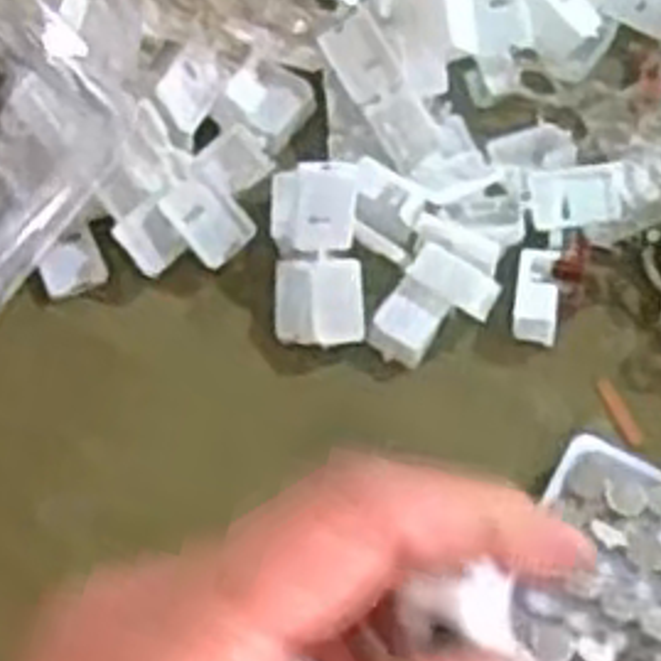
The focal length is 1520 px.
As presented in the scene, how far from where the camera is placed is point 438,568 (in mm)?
258

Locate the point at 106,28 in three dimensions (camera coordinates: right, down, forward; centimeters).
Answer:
(-6.9, -9.3, 46.0)

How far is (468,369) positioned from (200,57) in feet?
0.422

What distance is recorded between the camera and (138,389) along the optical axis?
0.457 m

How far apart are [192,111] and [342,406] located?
10.4 centimetres

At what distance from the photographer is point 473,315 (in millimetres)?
460

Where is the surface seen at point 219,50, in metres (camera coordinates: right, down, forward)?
(-0.035, -0.089, 0.475)

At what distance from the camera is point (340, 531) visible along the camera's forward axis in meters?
0.249

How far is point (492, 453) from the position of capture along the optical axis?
0.452 metres

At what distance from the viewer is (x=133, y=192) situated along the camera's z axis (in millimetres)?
465

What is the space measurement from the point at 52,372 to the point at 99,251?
0.041 meters

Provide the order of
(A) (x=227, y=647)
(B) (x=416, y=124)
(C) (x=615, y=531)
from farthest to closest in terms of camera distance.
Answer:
(B) (x=416, y=124) > (C) (x=615, y=531) > (A) (x=227, y=647)

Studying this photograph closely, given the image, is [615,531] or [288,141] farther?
[288,141]

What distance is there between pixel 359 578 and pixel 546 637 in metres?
0.175

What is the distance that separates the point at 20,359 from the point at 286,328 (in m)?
0.080

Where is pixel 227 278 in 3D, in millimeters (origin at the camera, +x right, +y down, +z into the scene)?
(-32, -16, 475)

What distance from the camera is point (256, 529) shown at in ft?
0.821

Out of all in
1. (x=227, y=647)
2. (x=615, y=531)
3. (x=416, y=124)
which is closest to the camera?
(x=227, y=647)

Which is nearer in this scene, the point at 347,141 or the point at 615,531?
the point at 615,531

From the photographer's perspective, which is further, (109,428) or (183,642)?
(109,428)

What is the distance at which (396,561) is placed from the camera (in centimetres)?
25.5

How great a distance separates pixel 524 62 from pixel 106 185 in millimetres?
145

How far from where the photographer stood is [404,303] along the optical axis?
1.507 ft
